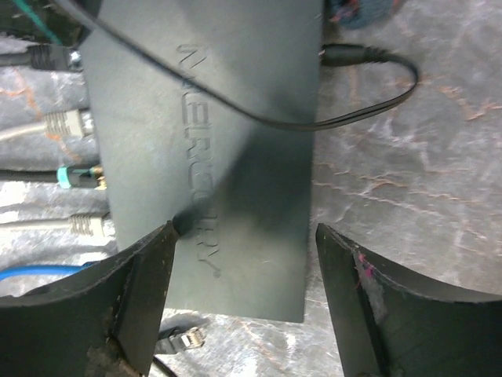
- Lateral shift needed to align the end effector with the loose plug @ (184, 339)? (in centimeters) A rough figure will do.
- left by 4 centimeters
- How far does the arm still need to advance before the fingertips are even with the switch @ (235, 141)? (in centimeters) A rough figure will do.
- 2 centimeters
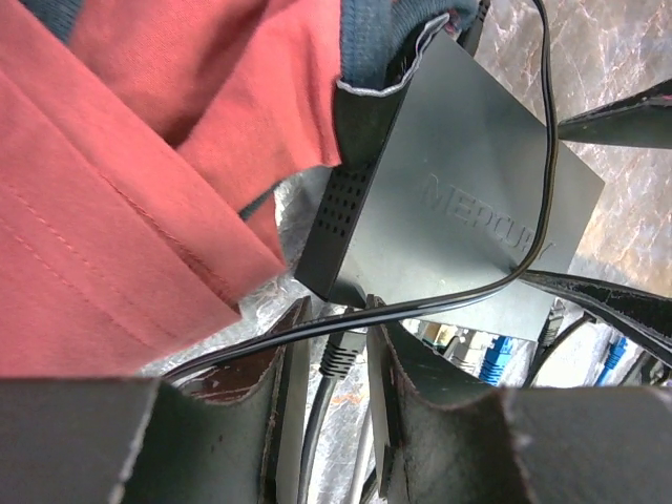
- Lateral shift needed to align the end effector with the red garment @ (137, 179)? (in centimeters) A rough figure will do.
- left by 5 centimeters
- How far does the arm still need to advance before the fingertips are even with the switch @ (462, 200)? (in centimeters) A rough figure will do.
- 4 centimeters
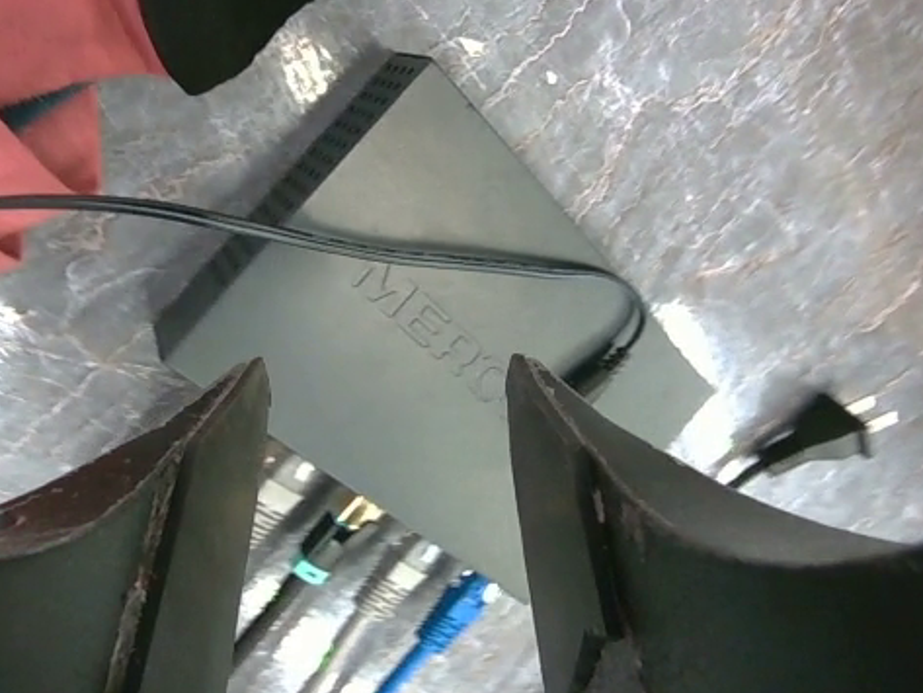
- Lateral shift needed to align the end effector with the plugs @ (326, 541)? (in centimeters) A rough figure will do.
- left by 2 centimeters
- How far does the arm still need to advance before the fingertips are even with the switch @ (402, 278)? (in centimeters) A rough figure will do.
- 5 centimeters
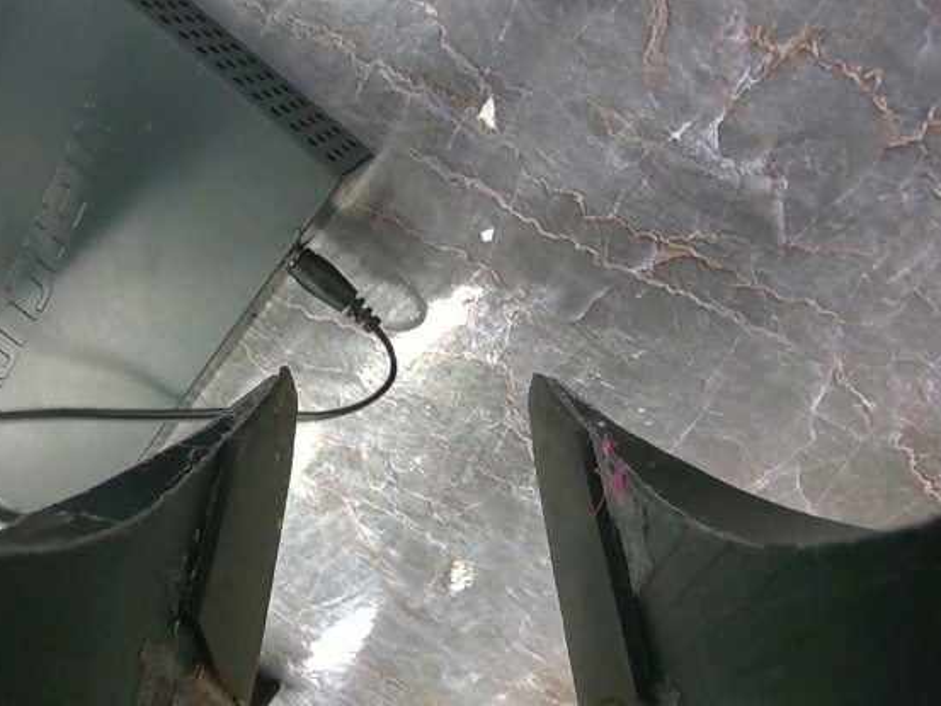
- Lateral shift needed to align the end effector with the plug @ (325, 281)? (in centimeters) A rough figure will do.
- left by 2 centimeters
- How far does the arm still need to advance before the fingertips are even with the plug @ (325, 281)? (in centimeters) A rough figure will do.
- 3 centimeters
